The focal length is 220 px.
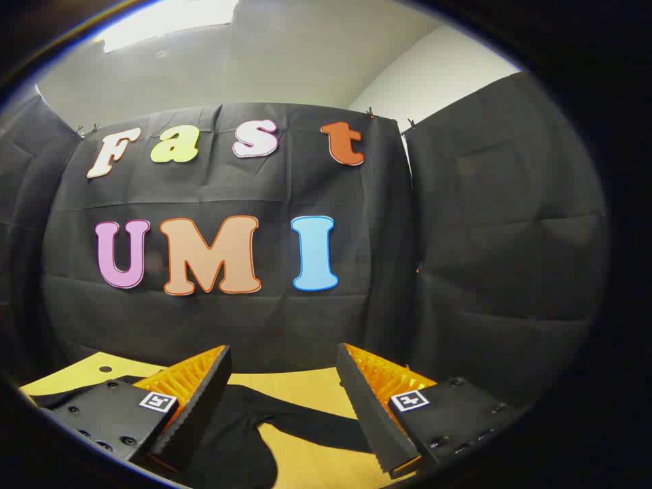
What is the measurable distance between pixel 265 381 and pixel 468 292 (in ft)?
2.736

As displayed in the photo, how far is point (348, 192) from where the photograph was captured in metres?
0.900

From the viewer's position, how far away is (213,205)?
0.741m

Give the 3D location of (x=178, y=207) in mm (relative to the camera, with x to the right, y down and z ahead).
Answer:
(-543, -177, 703)

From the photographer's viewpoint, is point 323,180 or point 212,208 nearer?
point 212,208

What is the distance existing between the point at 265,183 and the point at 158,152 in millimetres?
545

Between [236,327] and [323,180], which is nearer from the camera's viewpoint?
[236,327]

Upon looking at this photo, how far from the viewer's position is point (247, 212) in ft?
2.526

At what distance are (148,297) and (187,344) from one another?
0.253 meters

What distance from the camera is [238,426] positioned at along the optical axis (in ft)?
1.025

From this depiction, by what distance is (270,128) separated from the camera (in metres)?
0.851

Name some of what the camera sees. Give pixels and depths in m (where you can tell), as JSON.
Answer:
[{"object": "garment", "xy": [238, 435]}, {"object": "table", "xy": [299, 387], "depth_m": 0.565}]

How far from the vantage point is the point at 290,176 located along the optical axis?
2.731 ft

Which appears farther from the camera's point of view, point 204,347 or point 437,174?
point 437,174

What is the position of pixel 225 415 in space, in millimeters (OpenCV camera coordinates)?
(-216, 468, 341)

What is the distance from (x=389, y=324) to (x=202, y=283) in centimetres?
76.6

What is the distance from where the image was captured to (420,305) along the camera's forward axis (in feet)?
3.097

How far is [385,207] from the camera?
92.1 centimetres
